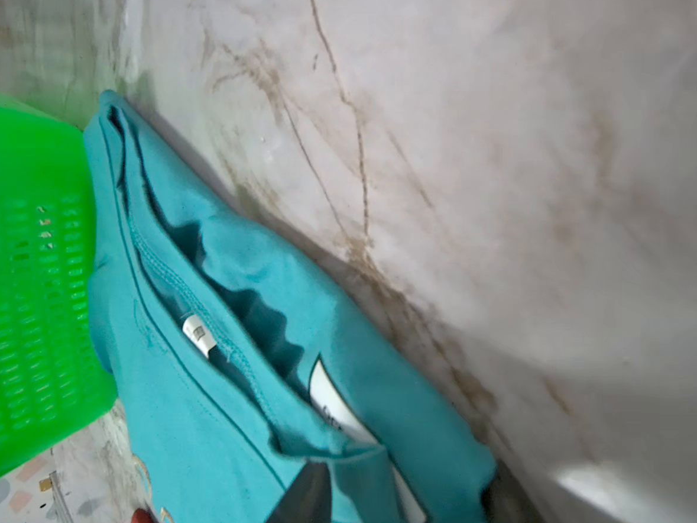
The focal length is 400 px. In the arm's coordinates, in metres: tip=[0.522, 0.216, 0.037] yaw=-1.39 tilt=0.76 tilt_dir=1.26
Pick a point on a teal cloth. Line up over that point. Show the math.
Teal cloth: pixel (226, 425)
Where the gripper would land: (408, 481)
Error right in the picture: about -0.082 m
Error up in the picture: about -0.015 m, ignoring height (the point only appears above the landing spot because of the viewpoint)
Picture right, in the arm's axes = (cos(yaw), sin(yaw)) = (cos(-1.39), sin(-1.39)) = (0.180, -0.984)
Picture up, in the arm's axes = (-sin(yaw), cos(yaw)) = (0.984, 0.180)
Move = error right * picture right + error up * picture up = -0.082 * (0.180, -0.984) + (-0.015) * (0.984, 0.180) = (-0.030, 0.078) m
New position = tip + move = (0.522, 0.216) + (-0.030, 0.078) = (0.492, 0.294) m
Distance to move = sqrt((-0.030)^2 + 0.078^2) = 0.084 m
Lined up to begin with (within 0.02 m)? 0.084 >= 0.02, so no
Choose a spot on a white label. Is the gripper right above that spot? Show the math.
White label: pixel (328, 403)
Where the gripper would land: (408, 481)
Error right in the picture: about -0.022 m
Error up in the picture: about 0.013 m
Picture right, in the arm's axes = (cos(yaw), sin(yaw)) = (cos(-1.39), sin(-1.39)) = (0.180, -0.984)
Picture up, in the arm's axes = (-sin(yaw), cos(yaw)) = (0.984, 0.180)
Move = error right * picture right + error up * picture up = -0.022 * (0.180, -0.984) + 0.013 * (0.984, 0.180) = (0.009, 0.024) m
New position = tip + move = (0.522, 0.216) + (0.009, 0.024) = (0.531, 0.240) m
Distance to move = sqrt(0.009^2 + 0.024^2) = 0.026 m
Lined up (within 0.02 m)? 0.026 >= 0.02, so no
